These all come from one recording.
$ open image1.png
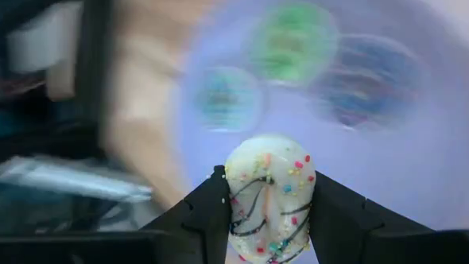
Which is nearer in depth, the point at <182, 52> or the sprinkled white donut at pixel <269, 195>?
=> sprinkled white donut at pixel <269, 195>
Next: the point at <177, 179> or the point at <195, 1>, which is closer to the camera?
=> point at <195, 1>
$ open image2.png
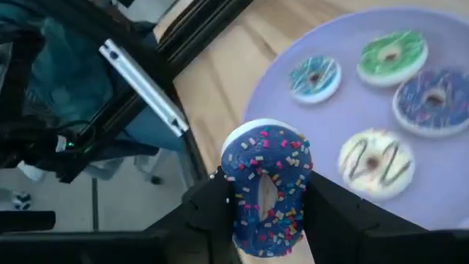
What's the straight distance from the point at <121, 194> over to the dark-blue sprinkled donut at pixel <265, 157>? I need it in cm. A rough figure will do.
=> 193
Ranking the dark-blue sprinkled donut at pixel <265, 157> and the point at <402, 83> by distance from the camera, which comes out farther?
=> point at <402, 83>
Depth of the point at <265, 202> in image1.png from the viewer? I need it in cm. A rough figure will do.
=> 9
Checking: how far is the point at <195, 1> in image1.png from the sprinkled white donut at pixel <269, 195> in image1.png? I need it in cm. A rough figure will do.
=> 20
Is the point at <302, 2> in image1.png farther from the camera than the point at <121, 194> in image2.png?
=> nope
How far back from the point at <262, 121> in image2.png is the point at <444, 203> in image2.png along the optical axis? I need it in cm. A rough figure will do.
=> 6
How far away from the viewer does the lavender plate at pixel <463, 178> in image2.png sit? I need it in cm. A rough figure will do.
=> 15
